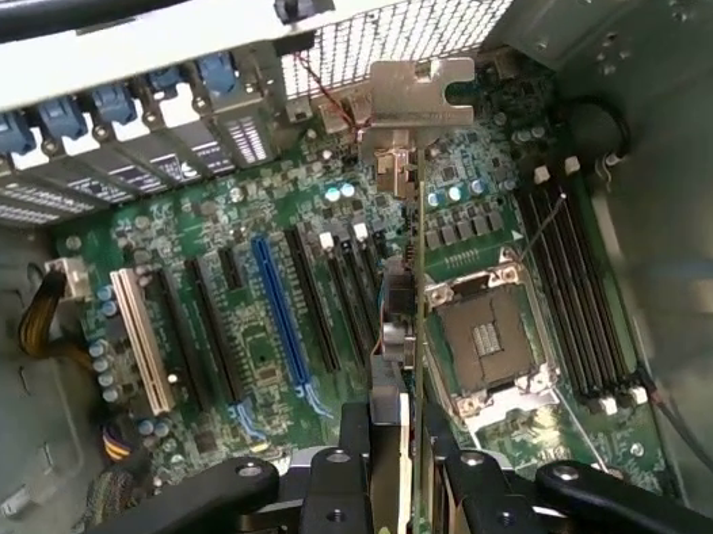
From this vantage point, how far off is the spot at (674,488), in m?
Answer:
0.332 metres
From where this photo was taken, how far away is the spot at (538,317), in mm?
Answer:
335 millimetres
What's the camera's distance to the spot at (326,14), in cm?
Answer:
17.7 centimetres
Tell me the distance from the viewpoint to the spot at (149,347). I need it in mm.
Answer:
305 millimetres
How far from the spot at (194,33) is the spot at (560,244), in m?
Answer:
0.251 metres
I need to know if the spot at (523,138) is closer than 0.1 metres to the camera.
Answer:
No
